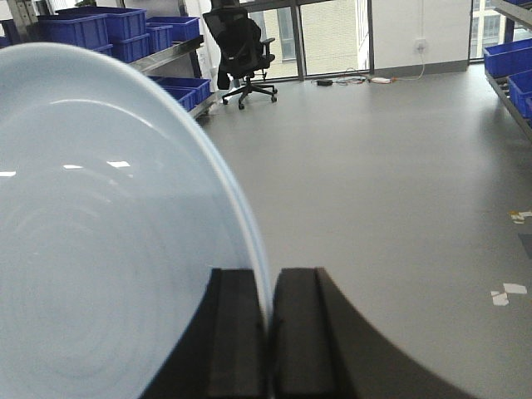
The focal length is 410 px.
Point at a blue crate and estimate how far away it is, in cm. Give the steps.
Pixel: (80, 31)
Endpoints: (41, 32), (106, 32)
Size in pixels = 106 - 41 = 65 px
Physical size ≈ 35.8 cm
Depth = focal length · physical size / size in pixels = 410 · 35.8 / 65 = 225.8 cm
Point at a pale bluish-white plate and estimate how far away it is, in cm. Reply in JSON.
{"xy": [122, 205], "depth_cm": 14.7}
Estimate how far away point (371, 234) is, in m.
1.831
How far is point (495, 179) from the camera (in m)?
2.084
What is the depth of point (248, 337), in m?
0.085
